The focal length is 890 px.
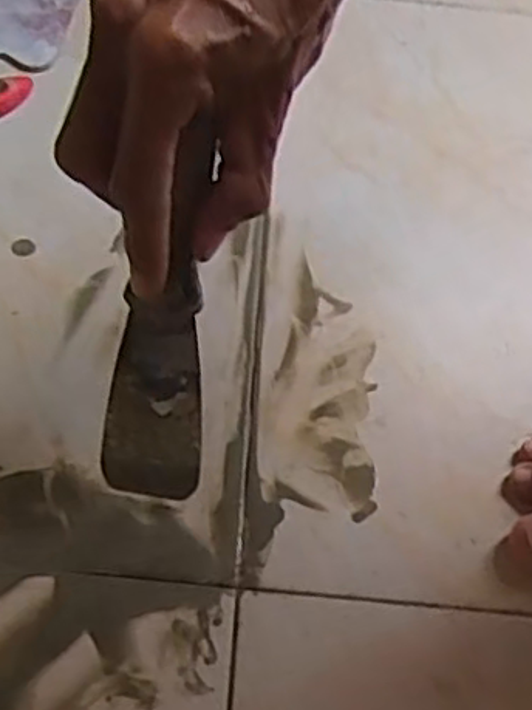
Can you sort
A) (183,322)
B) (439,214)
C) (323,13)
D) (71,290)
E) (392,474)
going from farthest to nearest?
(439,214) > (71,290) > (392,474) > (183,322) > (323,13)

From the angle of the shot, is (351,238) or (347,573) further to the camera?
(351,238)

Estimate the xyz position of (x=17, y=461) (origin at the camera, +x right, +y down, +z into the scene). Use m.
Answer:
(-0.125, 0.054, 0.438)

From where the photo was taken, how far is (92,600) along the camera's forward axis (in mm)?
397

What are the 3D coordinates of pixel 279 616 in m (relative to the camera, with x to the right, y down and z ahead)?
(0.006, 0.122, 0.403)

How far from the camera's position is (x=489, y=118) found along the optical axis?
0.65m

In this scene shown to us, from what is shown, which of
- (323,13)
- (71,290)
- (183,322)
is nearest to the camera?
(323,13)

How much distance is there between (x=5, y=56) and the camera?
633 mm

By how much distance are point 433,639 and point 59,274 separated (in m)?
0.29

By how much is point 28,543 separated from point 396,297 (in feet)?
0.84

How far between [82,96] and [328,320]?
218 millimetres

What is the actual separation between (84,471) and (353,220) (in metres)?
0.24

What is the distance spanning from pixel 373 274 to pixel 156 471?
7.86 inches

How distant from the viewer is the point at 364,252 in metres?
0.56

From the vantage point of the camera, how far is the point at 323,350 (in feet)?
1.66

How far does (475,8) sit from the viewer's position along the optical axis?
2.424 feet

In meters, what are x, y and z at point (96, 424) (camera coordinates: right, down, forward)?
(-0.088, 0.037, 0.458)

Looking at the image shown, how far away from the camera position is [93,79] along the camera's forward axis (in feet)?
1.11

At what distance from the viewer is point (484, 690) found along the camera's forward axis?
0.39 meters

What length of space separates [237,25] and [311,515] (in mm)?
225

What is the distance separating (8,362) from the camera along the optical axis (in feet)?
1.56

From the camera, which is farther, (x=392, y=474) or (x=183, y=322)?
(x=392, y=474)
